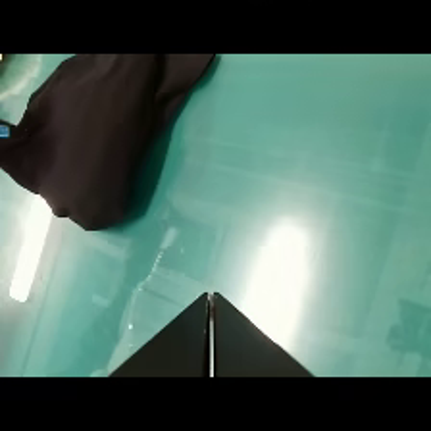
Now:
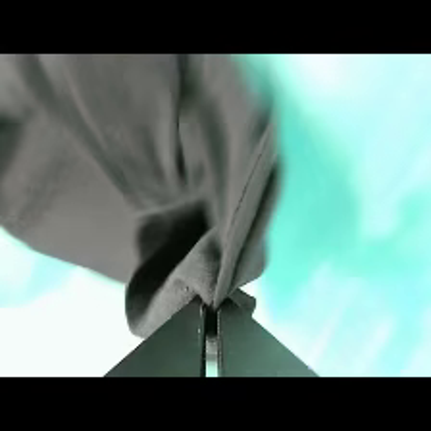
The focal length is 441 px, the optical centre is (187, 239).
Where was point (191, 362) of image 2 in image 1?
on the gripper
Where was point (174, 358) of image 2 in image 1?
on the gripper
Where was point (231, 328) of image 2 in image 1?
on the gripper
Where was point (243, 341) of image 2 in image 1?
on the gripper
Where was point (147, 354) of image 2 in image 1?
on the gripper
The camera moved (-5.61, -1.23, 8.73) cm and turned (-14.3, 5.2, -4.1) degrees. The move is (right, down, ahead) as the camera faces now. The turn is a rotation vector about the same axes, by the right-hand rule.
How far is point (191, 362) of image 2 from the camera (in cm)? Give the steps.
Match in image 1: it moves with the camera, so can't triangulate
Estimated depth ≈ 11.1 cm
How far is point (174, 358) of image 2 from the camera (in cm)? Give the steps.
Match in image 1: it moves with the camera, so can't triangulate
Estimated depth ≈ 11.2 cm
